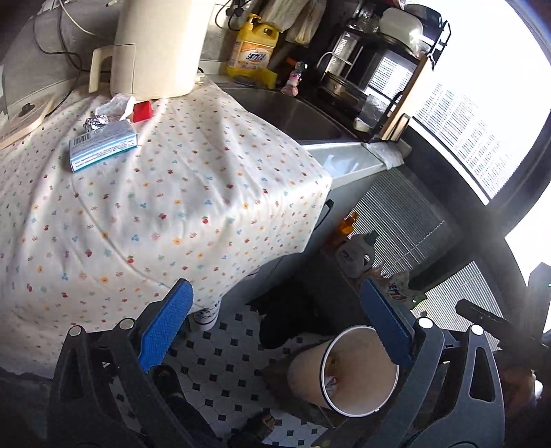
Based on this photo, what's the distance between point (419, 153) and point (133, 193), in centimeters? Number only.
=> 85.8
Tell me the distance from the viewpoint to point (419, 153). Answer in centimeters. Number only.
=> 63.5
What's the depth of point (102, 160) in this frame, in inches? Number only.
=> 8.3
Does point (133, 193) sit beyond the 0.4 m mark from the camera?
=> No.
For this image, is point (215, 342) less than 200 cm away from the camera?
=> Yes.
